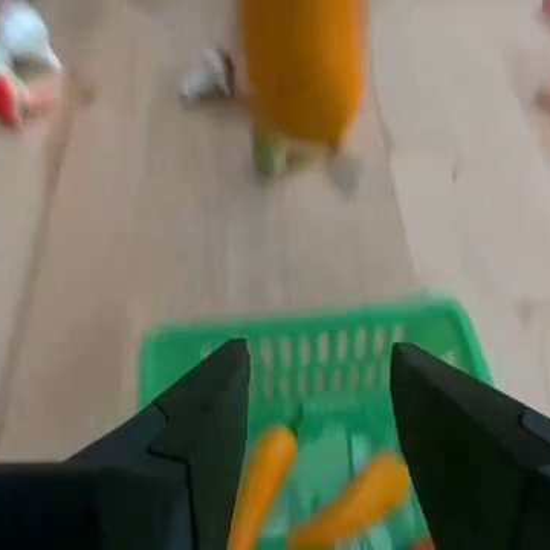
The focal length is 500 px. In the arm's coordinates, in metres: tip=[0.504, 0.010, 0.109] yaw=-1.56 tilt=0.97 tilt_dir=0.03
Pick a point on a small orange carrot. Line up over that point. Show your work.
Small orange carrot: pixel (373, 495)
Spot straight below the gripper: (308, 477)
Error right in the image ≈ 0.024 m
Error up in the image ≈ -0.008 m
Image right, in the arm's axes = (cos(yaw), sin(yaw)) = (cos(-1.56), sin(-1.56)) = (0.011, -1.000)
Image up, in the arm's axes = (-sin(yaw), cos(yaw)) = (1.000, 0.011)
Move = error right · image right + error up · image up = 0.024 · (0.011, -1.000) + (-0.008) · (1.000, 0.011) = (-0.008, -0.024) m
Goal = tip + move = (0.504, 0.010) + (-0.008, -0.024) = (0.496, -0.014) m
Distance to move = √((-0.008)² + (-0.024)²) = 0.025 m
Already lined up (within 0.02 m)? 0.025 ≥ 0.02, so no
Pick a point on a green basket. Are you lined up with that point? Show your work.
Green basket: pixel (320, 352)
Spot straight below the gripper: (308, 477)
Error right in the image ≈ 0.004 m
Error up in the image ≈ 0.036 m
Image right, in the arm's axes = (cos(yaw), sin(yaw)) = (cos(-1.56), sin(-1.56)) = (0.011, -1.000)
Image up, in the arm's axes = (-sin(yaw), cos(yaw)) = (1.000, 0.011)
Move = error right · image right + error up · image up = 0.004 · (0.011, -1.000) + 0.036 · (1.000, 0.011) = (0.036, -0.004) m
Goal = tip + move = (0.504, 0.010) + (0.036, -0.004) = (0.540, 0.006) m
Distance to move = √(0.036² + (-0.004)²) = 0.036 m
Lined up (within 0.02 m)? 0.036 ≥ 0.02, so no
